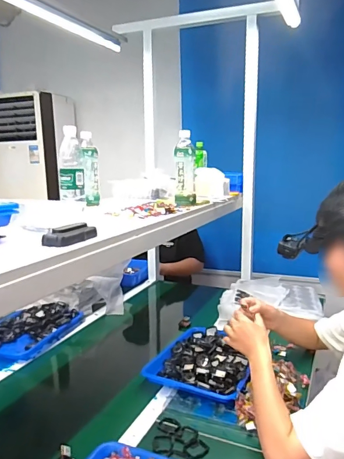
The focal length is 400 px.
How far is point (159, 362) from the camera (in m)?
1.03
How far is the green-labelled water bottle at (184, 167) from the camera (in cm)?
116.8
